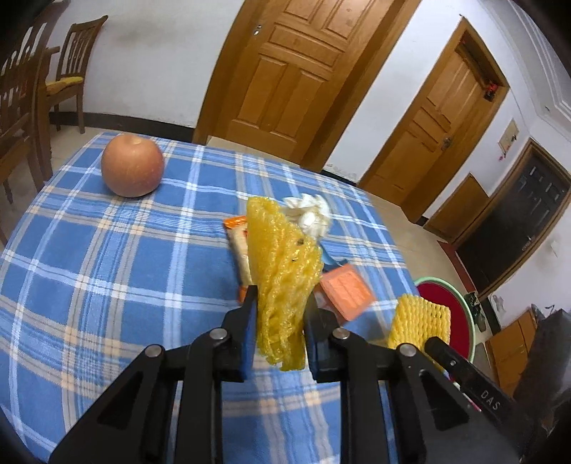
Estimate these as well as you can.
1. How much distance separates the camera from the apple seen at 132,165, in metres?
0.167m
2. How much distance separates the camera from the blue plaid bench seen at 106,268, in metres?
0.140m
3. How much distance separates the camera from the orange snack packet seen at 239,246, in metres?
0.196m
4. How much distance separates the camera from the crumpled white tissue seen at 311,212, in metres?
0.198m
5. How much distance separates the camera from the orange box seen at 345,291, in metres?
0.173m
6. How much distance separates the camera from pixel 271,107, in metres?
1.429m
